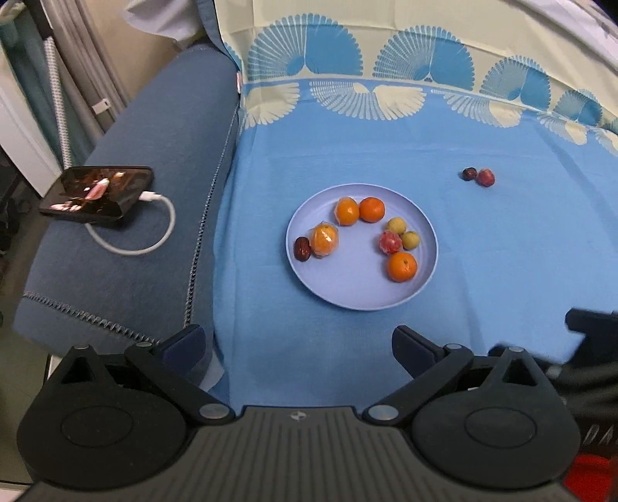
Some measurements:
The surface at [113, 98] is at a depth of 69.7 centimetres.
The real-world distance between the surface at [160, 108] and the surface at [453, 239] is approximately 49.0 centimetres.
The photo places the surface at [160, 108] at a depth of 36.9 centimetres.
